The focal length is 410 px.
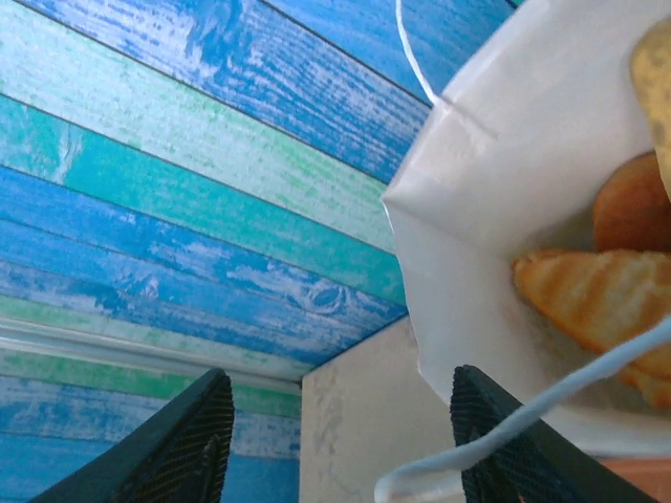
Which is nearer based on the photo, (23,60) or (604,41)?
(604,41)

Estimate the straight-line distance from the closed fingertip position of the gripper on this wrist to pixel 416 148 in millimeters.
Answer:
188

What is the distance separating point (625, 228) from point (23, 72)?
46.8 centimetres

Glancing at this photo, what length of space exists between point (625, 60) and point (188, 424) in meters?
0.274

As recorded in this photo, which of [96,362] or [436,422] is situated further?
[96,362]

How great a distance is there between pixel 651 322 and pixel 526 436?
0.197 meters

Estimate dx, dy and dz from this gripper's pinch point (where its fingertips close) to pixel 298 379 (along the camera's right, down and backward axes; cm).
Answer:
(-8.1, 24.5, -77.7)

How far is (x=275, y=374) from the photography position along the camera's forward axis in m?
0.853

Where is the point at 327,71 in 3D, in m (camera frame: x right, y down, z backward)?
(-0.006, -0.143, -0.330)

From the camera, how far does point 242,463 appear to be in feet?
2.475

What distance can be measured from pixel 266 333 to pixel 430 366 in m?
0.540

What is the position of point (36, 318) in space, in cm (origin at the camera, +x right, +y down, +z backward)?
(-48.9, 11.3, -66.4)

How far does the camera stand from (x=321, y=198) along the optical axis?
1.479 ft

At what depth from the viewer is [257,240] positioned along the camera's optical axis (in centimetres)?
51.2

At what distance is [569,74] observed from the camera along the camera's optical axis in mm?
232

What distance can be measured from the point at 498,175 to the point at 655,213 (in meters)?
0.096

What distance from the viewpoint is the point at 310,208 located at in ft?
1.521

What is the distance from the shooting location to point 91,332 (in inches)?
27.89

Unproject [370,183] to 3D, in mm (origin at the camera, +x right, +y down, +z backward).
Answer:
(37, -69, -433)

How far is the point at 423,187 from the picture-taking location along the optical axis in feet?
0.863

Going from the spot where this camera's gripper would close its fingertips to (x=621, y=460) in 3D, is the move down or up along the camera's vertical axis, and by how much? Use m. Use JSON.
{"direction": "down", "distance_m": 0.136}

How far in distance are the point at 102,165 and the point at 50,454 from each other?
0.483 meters

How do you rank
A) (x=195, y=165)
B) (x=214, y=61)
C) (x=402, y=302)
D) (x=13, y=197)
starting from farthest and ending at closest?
(x=402, y=302), (x=13, y=197), (x=195, y=165), (x=214, y=61)

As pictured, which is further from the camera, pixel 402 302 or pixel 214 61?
pixel 402 302

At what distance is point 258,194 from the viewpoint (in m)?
0.446

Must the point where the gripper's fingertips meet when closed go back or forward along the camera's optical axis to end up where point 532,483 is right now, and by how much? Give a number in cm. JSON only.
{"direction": "back", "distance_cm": 3.7}

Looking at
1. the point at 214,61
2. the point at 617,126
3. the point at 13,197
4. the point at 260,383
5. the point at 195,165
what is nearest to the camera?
the point at 617,126
